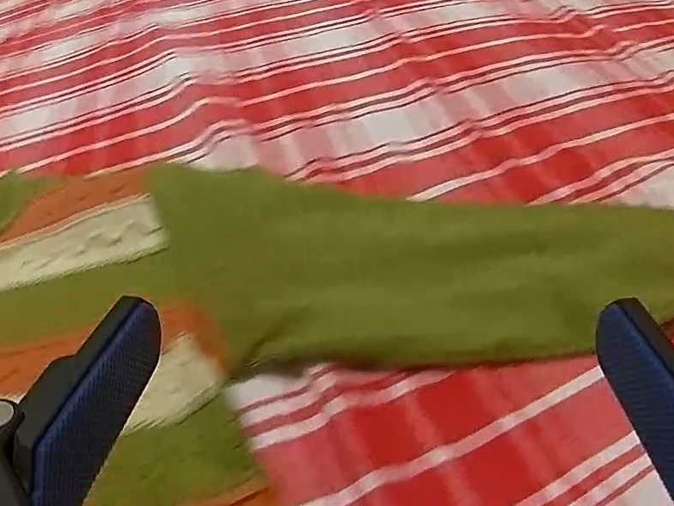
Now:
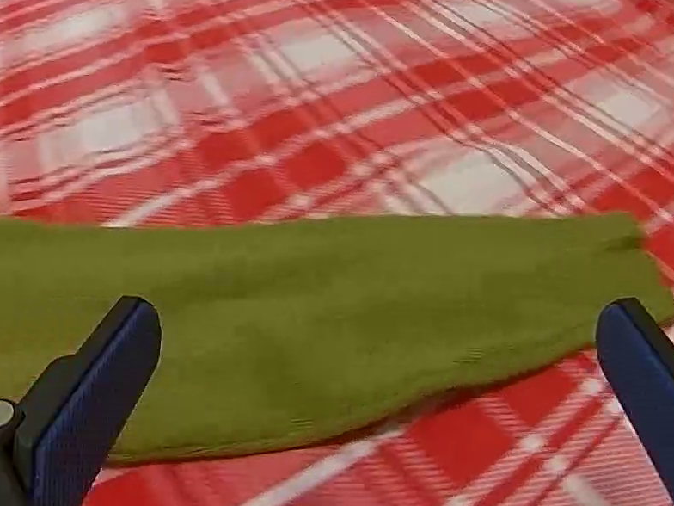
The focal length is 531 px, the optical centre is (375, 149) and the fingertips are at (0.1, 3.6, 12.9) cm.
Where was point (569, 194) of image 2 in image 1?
out of view
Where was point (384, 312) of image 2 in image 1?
[637, 266]
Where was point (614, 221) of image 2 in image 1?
out of view
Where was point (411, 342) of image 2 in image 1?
[656, 286]
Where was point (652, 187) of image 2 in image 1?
out of view
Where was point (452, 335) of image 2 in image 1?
out of view
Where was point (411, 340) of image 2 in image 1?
[655, 285]
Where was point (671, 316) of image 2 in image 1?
out of view
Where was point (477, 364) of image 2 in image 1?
out of view
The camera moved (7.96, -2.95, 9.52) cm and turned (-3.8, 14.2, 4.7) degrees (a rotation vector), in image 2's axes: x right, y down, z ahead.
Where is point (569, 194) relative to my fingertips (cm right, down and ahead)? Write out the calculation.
Match in image 1: out of view, so can't triangulate
Depth by eye ≈ 29.1 cm
Right of the camera ≈ 11.2 cm
Down from the camera ≈ 2.6 cm
From the fingertips = (right, down, depth) - fingertips = (11.2, 2.6, 29.1) - (0.1, 3.6, 12.9) = (11.1, -1.0, 16.2) cm
Would the fingertips close on that exact spot? no
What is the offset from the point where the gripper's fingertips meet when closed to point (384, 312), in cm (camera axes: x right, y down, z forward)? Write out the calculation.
Match in image 1: (637, 266)
Lens distortion: too large to triangulate
Depth by eye ≈ 22.1 cm
Right of the camera ≈ 0.4 cm
Down from the camera ≈ 7.0 cm
From the fingertips = (right, down, depth) - fingertips = (0.4, 7.0, 22.1) - (0.1, 3.6, 12.9) = (0.3, 3.4, 9.2) cm
Would the fingertips close on that exact spot? no
